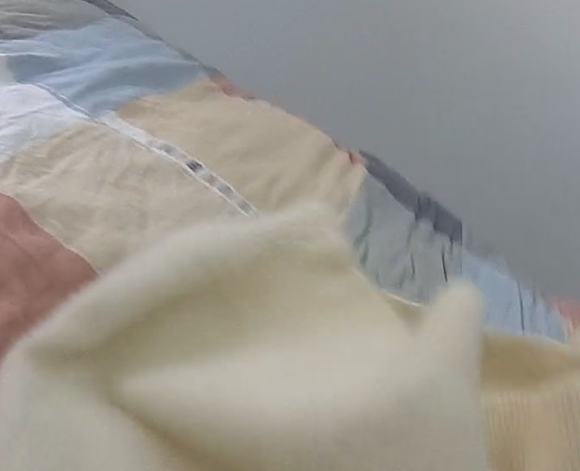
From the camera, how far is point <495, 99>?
1.711 meters

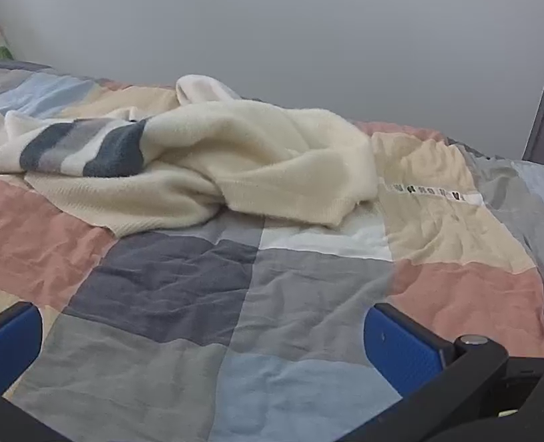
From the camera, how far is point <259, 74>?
2.062 meters

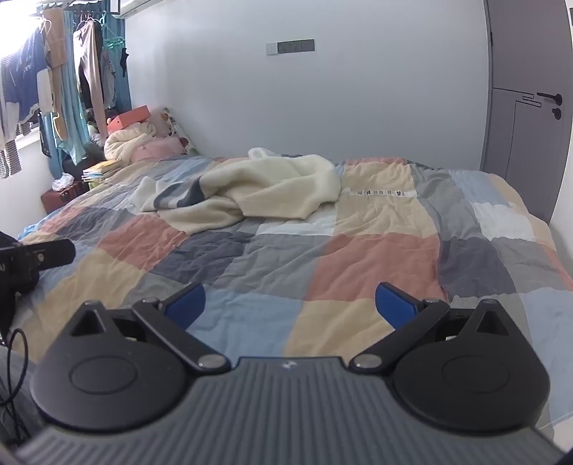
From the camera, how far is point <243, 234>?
0.599 meters

